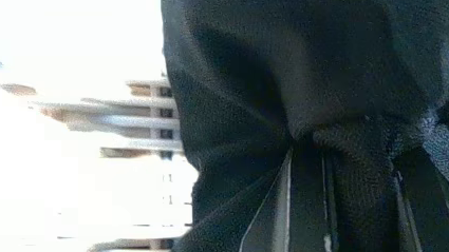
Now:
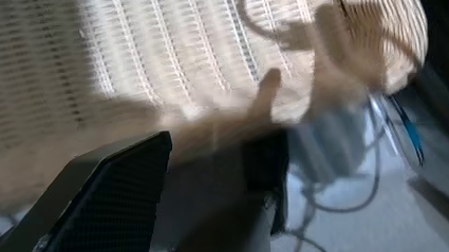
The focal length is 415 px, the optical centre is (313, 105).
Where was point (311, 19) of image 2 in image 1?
out of view
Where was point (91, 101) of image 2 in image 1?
out of view
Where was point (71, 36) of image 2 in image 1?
out of view
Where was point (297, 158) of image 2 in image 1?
out of view
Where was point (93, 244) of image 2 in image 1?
on the gripper
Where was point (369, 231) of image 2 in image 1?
out of view
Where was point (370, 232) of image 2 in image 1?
out of view
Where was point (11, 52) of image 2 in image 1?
out of view
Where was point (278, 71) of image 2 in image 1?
out of view
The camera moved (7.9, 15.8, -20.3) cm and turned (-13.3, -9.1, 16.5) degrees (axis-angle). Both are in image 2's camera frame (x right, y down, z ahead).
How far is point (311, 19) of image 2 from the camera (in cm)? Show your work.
Same point in image 1: out of view, so can't triangulate
Depth by eye ≈ 33.1 cm
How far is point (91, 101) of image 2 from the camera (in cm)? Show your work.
Same point in image 1: out of view, so can't triangulate
Depth by eye ≈ 30.1 cm
